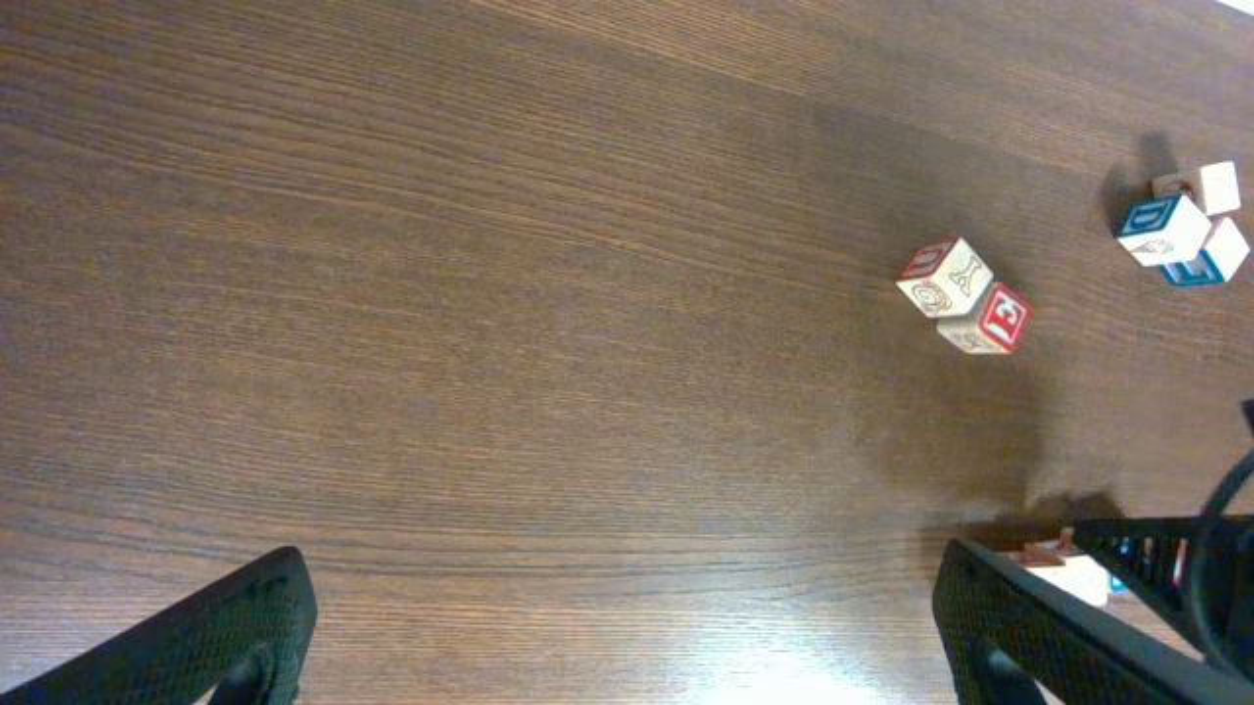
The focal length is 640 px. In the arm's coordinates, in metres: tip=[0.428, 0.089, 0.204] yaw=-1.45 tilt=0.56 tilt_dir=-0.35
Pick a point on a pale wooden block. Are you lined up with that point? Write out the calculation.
Pale wooden block: pixel (947, 275)
Where the gripper would land: (505, 440)
Offset right in the image ~ 0.227 m
Offset up in the image ~ 0.085 m
Image right, in the arm's axes = (cos(yaw), sin(yaw)) = (cos(-1.45), sin(-1.45)) = (0.121, -0.993)
Image up, in the arm's axes = (-sin(yaw), cos(yaw)) = (0.993, 0.121)
Move = offset right * image right + offset up * image up = 0.227 * (0.121, -0.993) + 0.085 * (0.993, 0.121) = (0.112, -0.215) m
Target = tip + move = (0.428, 0.089) + (0.112, -0.215) = (0.540, -0.126) m
Distance to move = sqrt(0.112**2 + (-0.215)**2) = 0.242 m
Lined up (within 0.02 m)? 0.242 >= 0.02, so no
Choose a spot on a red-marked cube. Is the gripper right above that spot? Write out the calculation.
Red-marked cube: pixel (986, 333)
Where the gripper would land: (505, 440)
Offset right in the image ~ 0.256 m
Offset up in the image ~ 0.056 m
Image right, in the arm's axes = (cos(yaw), sin(yaw)) = (cos(-1.45), sin(-1.45)) = (0.121, -0.993)
Image up, in the arm's axes = (-sin(yaw), cos(yaw)) = (0.993, 0.121)
Move = offset right * image right + offset up * image up = 0.256 * (0.121, -0.993) + 0.056 * (0.993, 0.121) = (0.087, -0.247) m
Target = tip + move = (0.428, 0.089) + (0.087, -0.247) = (0.515, -0.158) m
Distance to move = sqrt(0.087**2 + (-0.247)**2) = 0.262 m
Lined up (within 0.02 m)? 0.262 >= 0.02, so no
